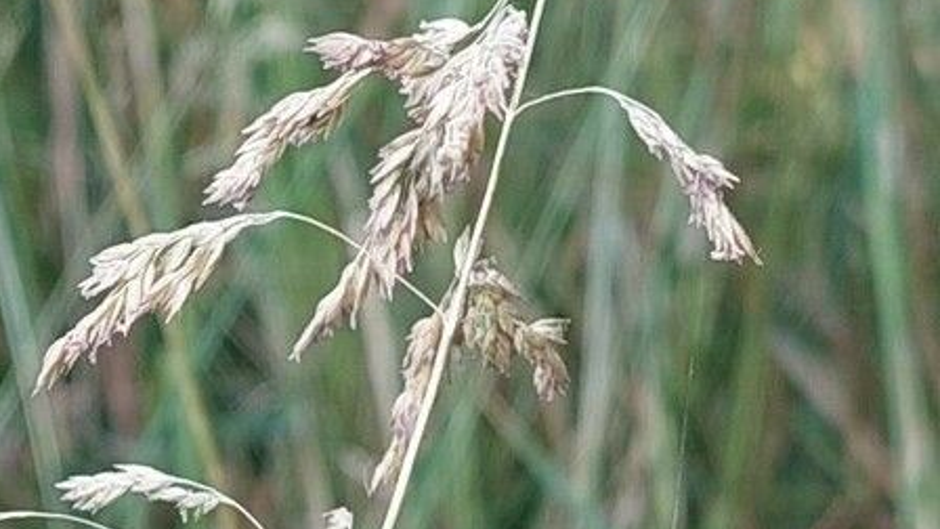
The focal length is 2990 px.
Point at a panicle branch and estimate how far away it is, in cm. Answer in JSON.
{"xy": [143, 286], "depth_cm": 24.7}
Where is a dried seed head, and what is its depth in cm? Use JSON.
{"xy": [424, 164], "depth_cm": 24.3}
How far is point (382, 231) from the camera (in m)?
0.242
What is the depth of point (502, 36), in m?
0.243
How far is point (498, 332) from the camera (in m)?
0.251
